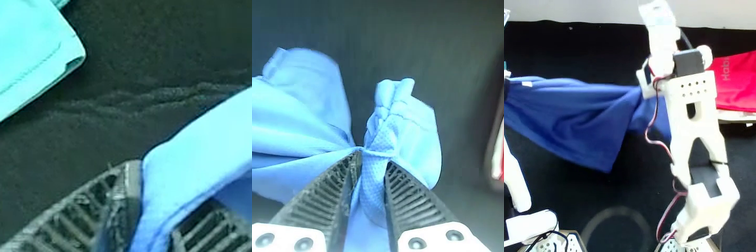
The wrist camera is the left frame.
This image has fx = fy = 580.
The nearer to the camera, of point (238, 239) and point (143, 92), is point (238, 239).
Point (215, 17) appears at a camera distance of 11.8 inches.
The real-world distance between point (143, 92) and point (238, 239) is approximately 8.2 inches.
Point (195, 9) has a depth from the camera of 12.0 inches.
The range from the camera to point (31, 207) is 13.0 inches.
